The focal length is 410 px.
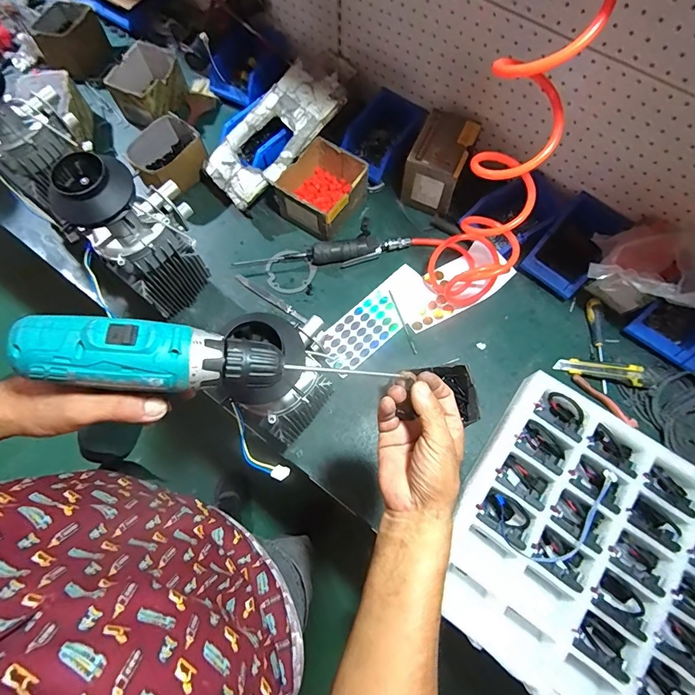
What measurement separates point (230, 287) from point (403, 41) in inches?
23.59

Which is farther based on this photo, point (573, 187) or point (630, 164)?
point (573, 187)

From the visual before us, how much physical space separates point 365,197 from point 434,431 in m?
0.68

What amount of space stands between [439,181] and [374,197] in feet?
0.55

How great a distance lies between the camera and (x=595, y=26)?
37.5 centimetres

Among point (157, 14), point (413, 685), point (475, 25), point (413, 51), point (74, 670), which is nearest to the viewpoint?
point (74, 670)

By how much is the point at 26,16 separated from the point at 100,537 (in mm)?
1345

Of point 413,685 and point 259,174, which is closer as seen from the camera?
point 413,685

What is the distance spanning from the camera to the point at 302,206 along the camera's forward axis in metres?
0.80

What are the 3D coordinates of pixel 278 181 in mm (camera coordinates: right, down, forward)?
(-136, -331, 819)

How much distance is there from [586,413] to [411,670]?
1.766 ft

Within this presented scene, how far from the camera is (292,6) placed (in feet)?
3.03

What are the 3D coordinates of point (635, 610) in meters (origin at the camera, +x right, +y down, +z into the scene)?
(0.444, 0.405, 0.635)

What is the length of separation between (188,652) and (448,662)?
1576 millimetres

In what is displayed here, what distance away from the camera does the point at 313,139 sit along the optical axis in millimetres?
839

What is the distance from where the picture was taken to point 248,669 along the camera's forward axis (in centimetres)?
25.4

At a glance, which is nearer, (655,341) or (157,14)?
(655,341)

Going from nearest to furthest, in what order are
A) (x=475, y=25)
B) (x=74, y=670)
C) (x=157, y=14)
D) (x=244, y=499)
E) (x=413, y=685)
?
(x=74, y=670)
(x=413, y=685)
(x=475, y=25)
(x=157, y=14)
(x=244, y=499)

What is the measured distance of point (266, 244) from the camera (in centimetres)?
87.7

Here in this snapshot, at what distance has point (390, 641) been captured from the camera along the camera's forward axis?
0.34 m

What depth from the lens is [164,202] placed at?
0.65 metres

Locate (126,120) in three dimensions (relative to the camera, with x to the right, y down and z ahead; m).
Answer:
(-0.527, -0.542, 0.984)

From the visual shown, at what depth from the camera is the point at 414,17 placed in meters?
0.77
